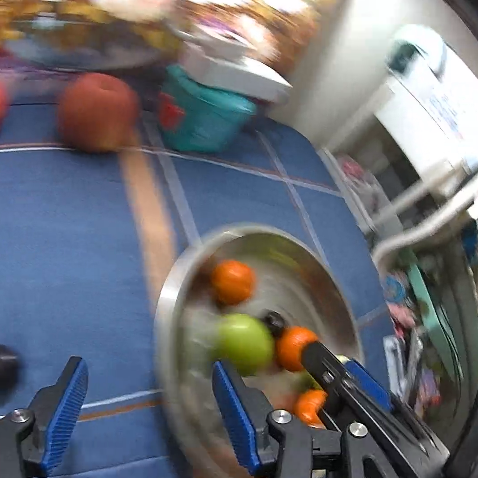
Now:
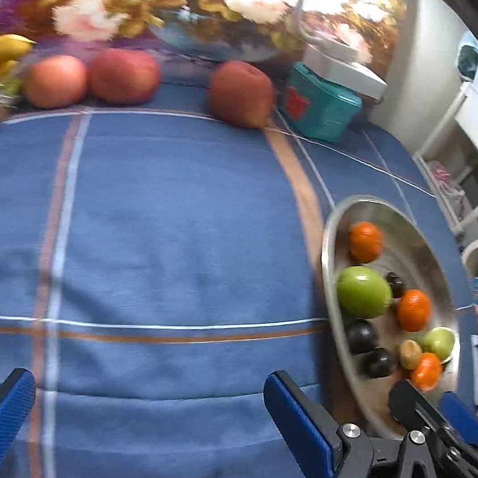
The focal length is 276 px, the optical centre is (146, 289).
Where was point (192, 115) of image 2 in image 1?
[40, 146]
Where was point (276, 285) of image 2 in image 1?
[112, 357]
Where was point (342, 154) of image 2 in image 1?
[224, 167]
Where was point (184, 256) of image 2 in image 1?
[7, 339]
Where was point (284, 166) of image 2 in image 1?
[136, 200]
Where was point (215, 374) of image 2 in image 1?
hidden
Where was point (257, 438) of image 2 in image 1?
out of view
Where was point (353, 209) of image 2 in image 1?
[216, 247]
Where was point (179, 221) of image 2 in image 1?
[1, 298]
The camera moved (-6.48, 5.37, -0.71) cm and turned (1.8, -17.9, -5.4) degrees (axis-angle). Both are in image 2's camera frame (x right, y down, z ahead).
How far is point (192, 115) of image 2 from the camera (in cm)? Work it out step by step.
Match in image 1: (40, 146)
Lens distortion: too large to triangulate
Depth ≈ 25.0 cm
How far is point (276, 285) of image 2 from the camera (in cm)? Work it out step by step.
Match in image 1: (112, 357)
Lens distortion: too large to triangulate
Depth ≈ 18.1 cm
